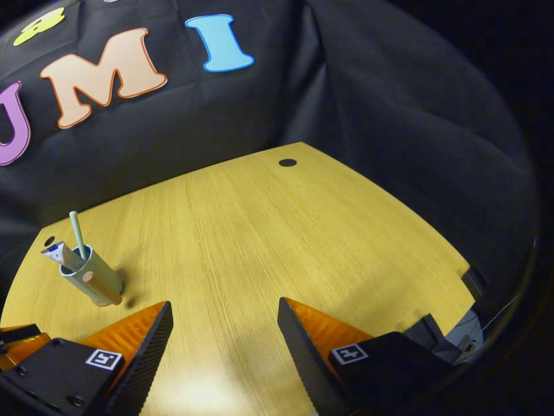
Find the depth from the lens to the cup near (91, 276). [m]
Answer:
~0.192 metres.
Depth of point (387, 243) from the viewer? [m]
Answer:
~0.384 metres.
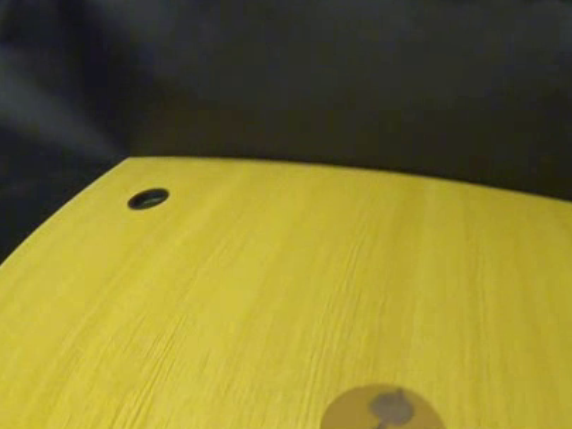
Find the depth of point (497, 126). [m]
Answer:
~0.532 metres.
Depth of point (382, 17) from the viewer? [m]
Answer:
~0.502 metres.
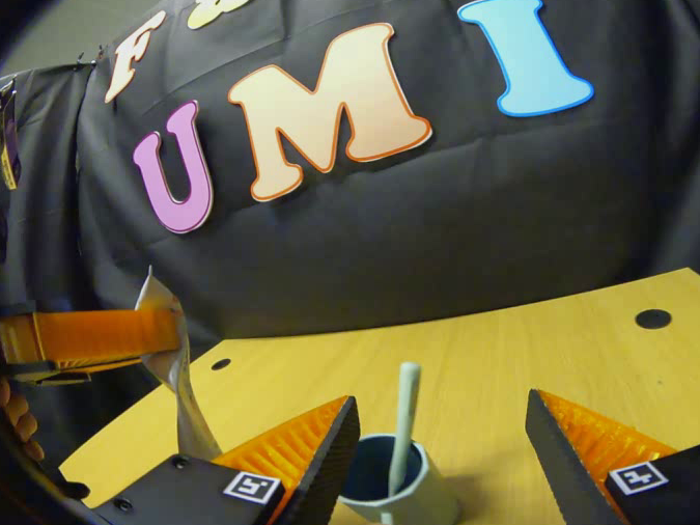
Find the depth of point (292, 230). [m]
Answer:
~0.650 metres.
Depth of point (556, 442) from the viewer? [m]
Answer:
~0.086 metres.
